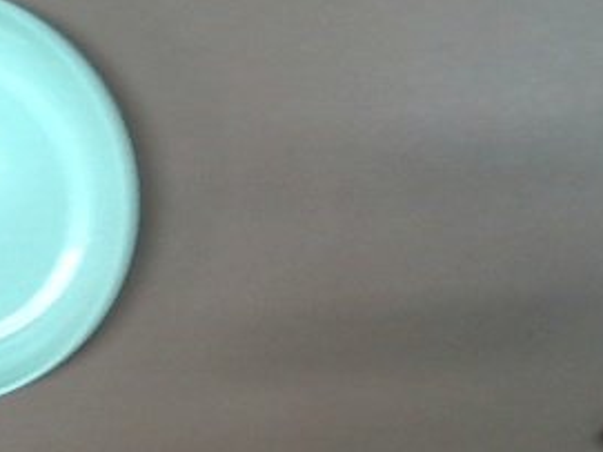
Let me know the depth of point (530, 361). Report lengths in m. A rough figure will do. Roughly 0.47 m.
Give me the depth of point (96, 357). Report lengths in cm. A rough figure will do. Roughly 43 cm.
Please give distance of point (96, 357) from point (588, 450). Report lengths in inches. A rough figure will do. Roughly 11 in.
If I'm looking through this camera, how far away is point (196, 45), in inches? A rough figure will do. Roughly 17 in.
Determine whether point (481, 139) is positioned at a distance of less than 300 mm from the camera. No.
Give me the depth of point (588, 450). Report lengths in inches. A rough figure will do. Roughly 19 in.
